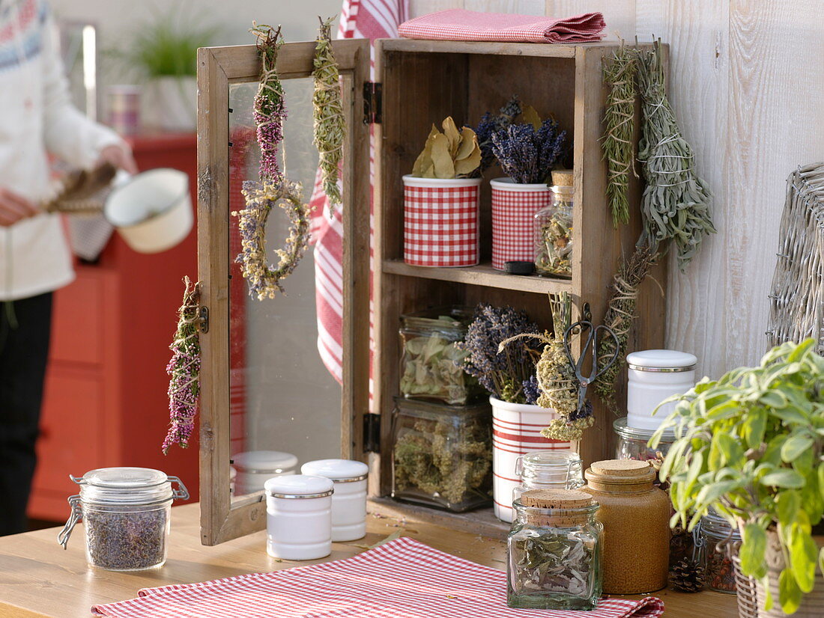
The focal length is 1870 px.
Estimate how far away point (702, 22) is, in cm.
217.7
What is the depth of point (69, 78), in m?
1.472
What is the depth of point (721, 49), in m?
2.166
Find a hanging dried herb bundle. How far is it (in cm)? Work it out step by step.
Location: (668, 170)
Edges: (645, 49), (686, 265)
Size in the image = √((686 − 645)² + (265 − 49)²) = 220 px
Actual size ≈ 25.3 cm
Distance from the camera = focal length × actual size ÷ size in the image = 1870 × 25.3 ÷ 220 = 215.1 cm
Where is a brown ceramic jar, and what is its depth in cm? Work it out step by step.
Location: (631, 525)
Edges: (619, 461), (642, 591)
Size in the image = √((642 − 619)² + (591 − 461)²) = 132 px
Actual size ≈ 14.2 cm
Distance from the camera = focal length × actual size ÷ size in the image = 1870 × 14.2 ÷ 132 = 201.2 cm
